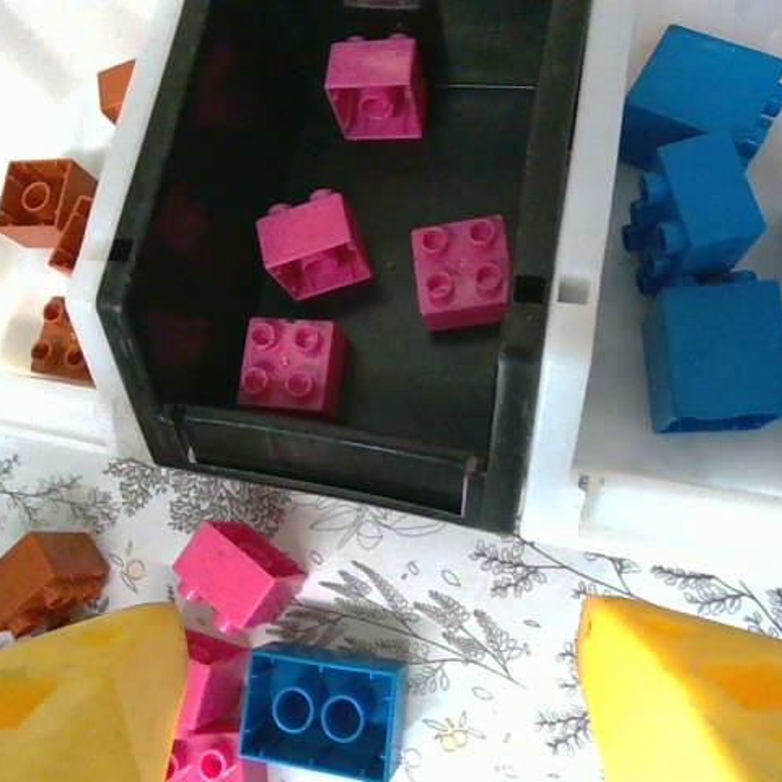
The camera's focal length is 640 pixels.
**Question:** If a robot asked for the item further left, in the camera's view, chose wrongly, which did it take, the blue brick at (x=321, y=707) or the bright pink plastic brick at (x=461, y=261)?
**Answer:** The bright pink plastic brick

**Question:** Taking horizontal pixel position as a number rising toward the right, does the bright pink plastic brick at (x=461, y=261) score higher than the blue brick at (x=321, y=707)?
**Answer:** Yes

